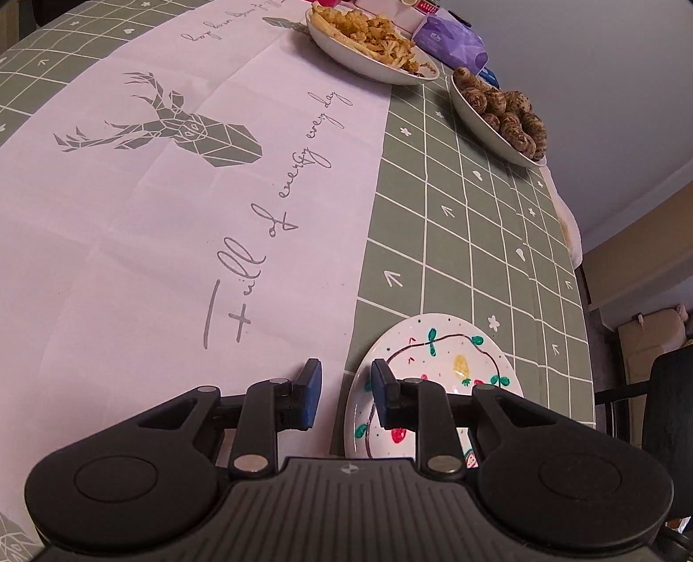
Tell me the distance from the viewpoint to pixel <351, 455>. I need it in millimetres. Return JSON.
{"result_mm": 149}
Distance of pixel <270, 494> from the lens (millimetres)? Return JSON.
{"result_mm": 50}
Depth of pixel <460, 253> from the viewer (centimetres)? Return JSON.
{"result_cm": 26.6}
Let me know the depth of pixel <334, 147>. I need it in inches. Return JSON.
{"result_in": 10.1}
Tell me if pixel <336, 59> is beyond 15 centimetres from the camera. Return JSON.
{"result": true}
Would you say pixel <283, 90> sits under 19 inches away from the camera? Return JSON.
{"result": true}
